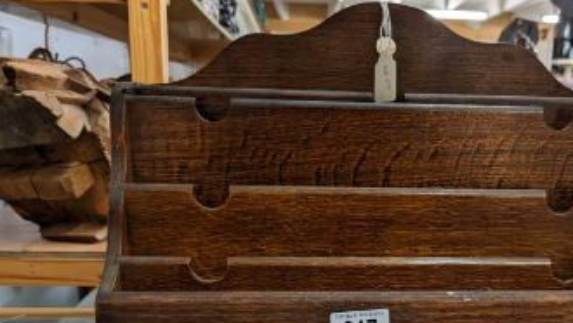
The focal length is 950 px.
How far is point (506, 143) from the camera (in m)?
0.66
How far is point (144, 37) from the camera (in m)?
0.85
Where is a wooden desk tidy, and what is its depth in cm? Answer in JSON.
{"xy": [374, 217], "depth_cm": 63.9}
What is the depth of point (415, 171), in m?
0.65
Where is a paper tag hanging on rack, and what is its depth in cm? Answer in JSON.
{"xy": [386, 61], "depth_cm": 64.5}
